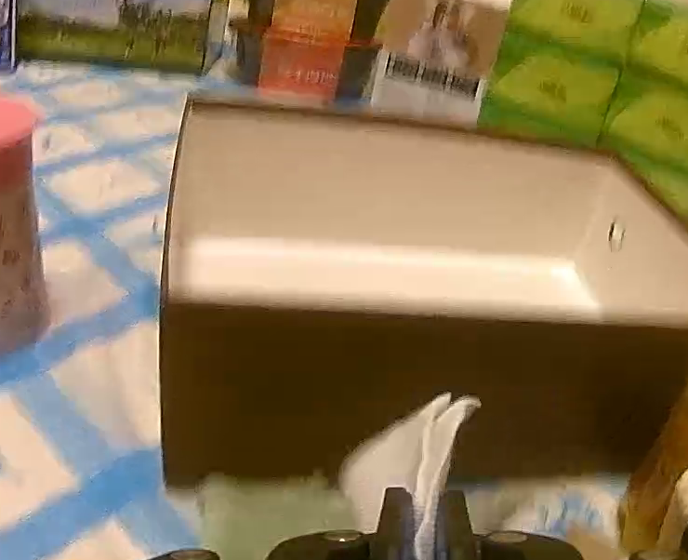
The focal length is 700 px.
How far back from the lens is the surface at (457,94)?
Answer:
Looks like 30.4 in.
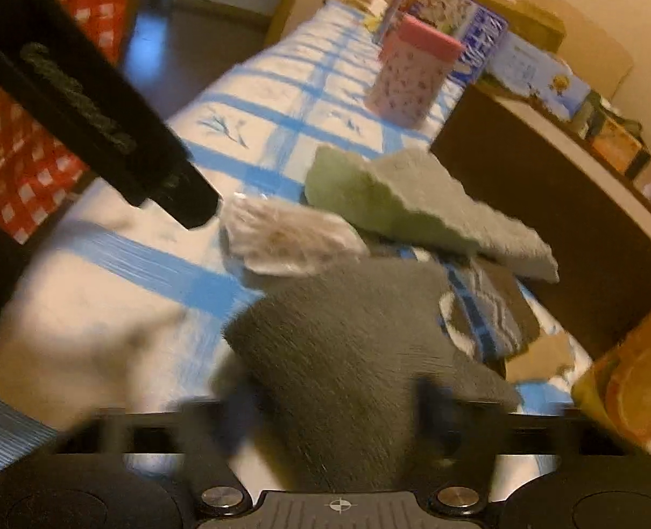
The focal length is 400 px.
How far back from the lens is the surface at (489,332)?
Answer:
Looks like 9.1 in.
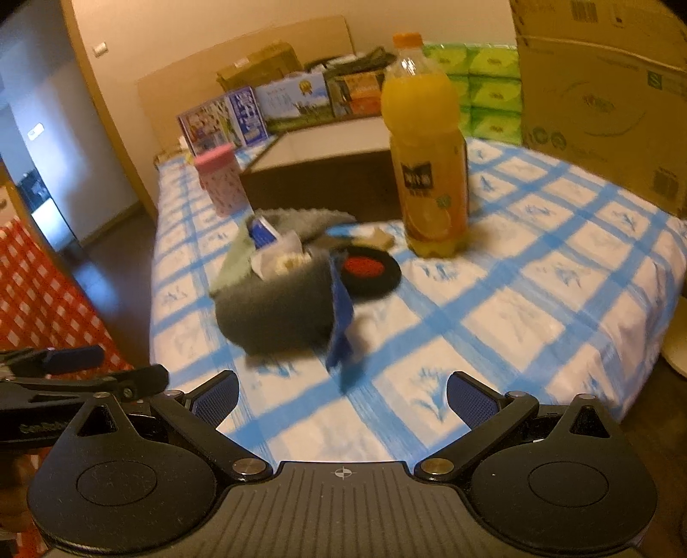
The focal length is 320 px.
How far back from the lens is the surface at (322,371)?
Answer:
Looks like 12.3 in.
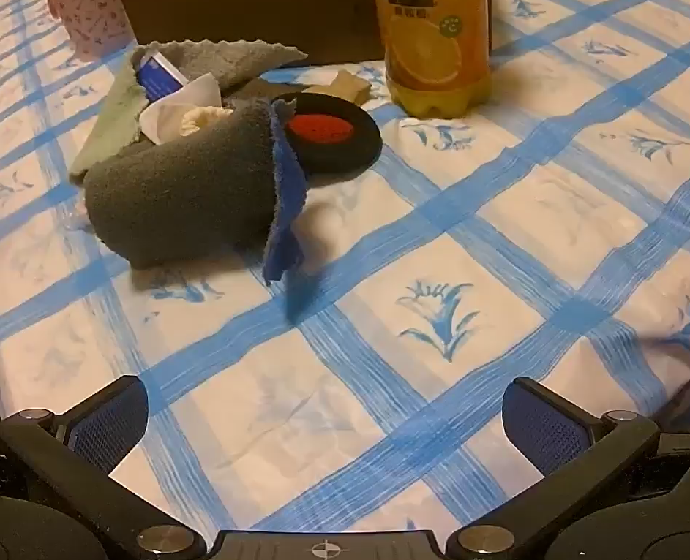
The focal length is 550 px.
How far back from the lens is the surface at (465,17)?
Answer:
Looks like 14.0 in.
